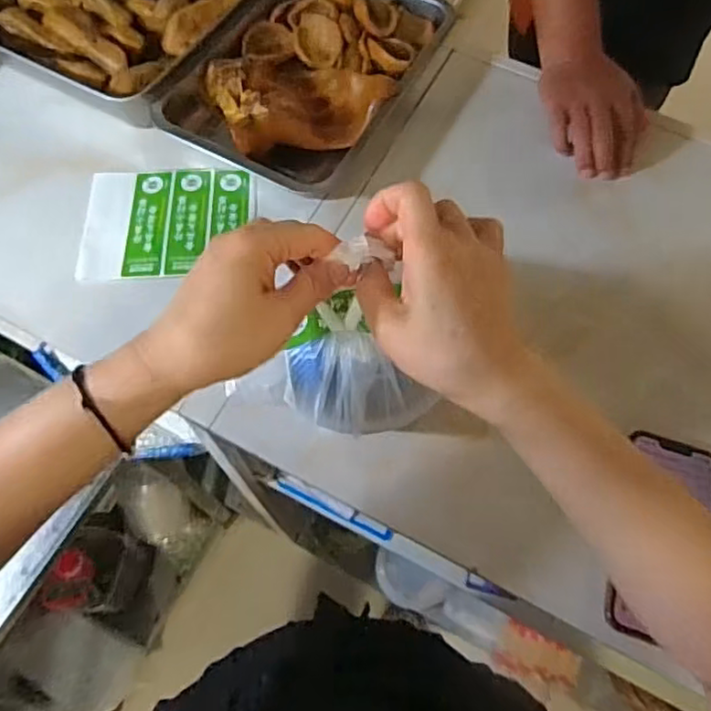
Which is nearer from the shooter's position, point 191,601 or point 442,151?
point 442,151

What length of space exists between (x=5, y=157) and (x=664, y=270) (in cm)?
65.6

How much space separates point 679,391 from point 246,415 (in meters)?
0.37

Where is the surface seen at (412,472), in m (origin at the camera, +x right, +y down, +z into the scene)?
(0.045, 0.086, 0.503)

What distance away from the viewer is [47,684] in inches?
45.02

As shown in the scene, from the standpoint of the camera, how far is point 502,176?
0.60 metres

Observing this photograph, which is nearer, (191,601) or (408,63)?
(408,63)

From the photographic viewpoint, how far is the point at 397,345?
33.4cm

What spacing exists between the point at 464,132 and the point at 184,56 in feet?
0.97

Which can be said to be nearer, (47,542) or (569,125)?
(569,125)

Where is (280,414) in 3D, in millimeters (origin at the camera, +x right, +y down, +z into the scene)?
(-59, 44, 521)

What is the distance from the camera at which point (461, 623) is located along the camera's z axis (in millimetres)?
1169

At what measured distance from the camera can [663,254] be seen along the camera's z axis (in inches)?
22.95

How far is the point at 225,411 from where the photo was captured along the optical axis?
529 millimetres

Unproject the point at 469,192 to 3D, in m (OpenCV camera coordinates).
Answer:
(0.113, -0.161, 0.602)

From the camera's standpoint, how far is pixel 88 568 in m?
1.06

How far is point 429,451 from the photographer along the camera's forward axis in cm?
50.6

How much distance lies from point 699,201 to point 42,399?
582mm

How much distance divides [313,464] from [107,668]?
2.820 ft

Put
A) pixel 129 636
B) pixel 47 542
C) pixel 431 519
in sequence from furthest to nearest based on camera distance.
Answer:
pixel 129 636
pixel 47 542
pixel 431 519

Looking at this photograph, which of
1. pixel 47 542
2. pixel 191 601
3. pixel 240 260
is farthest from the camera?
pixel 191 601

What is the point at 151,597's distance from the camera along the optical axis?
1251mm

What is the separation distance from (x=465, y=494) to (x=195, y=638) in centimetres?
99.7
